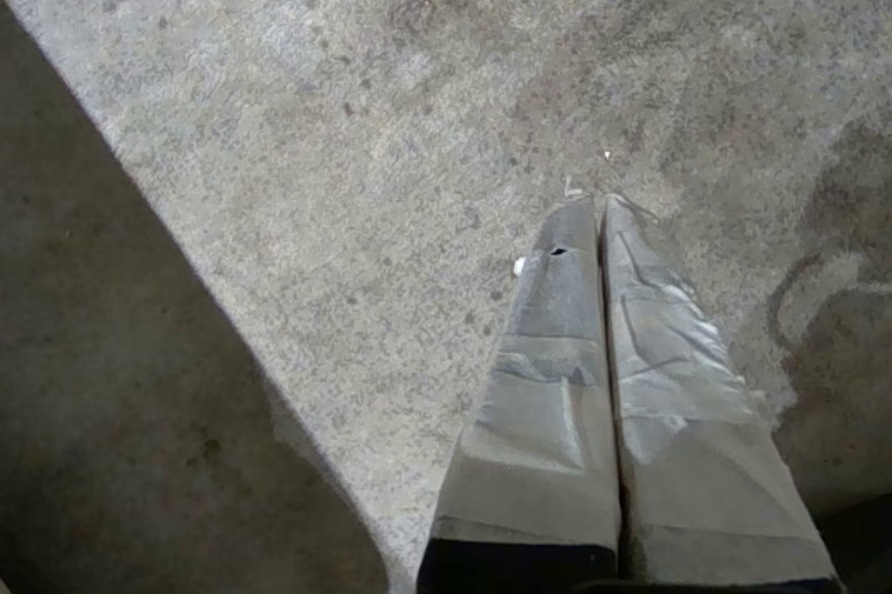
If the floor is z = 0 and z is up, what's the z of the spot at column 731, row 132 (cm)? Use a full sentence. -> Measured up from the floor, the spot at column 731, row 132 is at 0.0 centimeters.
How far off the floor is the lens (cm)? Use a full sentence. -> The lens's height over the floor is 51.2 centimeters.
